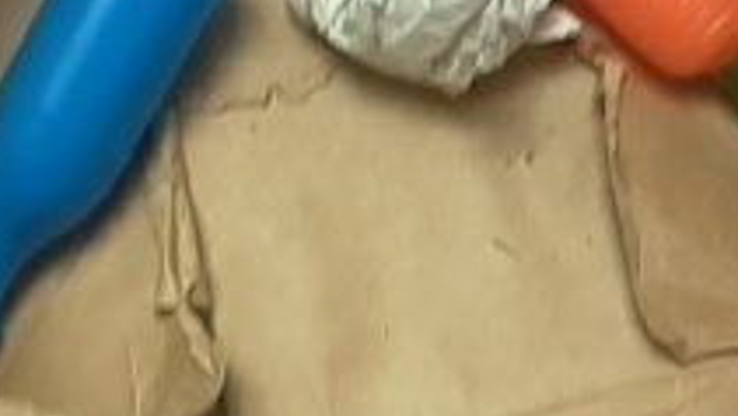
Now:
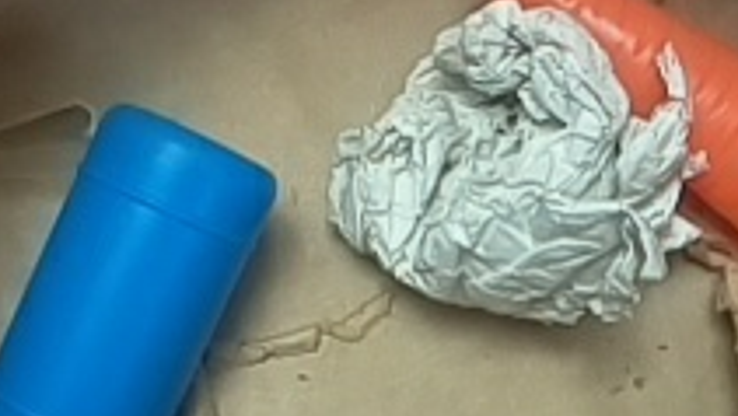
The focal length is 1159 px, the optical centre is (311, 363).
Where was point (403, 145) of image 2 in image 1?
out of view
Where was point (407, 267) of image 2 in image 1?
[338, 30]
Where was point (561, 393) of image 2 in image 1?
[463, 158]
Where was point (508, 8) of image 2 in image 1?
out of view
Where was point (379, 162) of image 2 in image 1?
out of view
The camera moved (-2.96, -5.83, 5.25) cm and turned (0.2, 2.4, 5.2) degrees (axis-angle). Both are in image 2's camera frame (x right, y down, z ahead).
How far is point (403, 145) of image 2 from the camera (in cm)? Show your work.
In image 1: out of view, so can't triangulate
Depth by eye ≈ 21.1 cm
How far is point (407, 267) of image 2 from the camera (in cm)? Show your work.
In image 1: (338, 30)
Lens distortion: small
Without the rotation = (338, 30) rotated by (-0.2, -2.4, -5.2) degrees = (259, 35)
Disparity in y = 35 - 267 = -232 px
Pixels from centre = 35 - 363 = -328 px
Depth = (focal length × move down - pixels from centre × move ahead) / disparity = (1159 × (-5.83) - (-328) × 5.25) / (-232) = (-6756.97 - (-1722)) / (-232) = -5034.97 / (-232) = 21.7 cm
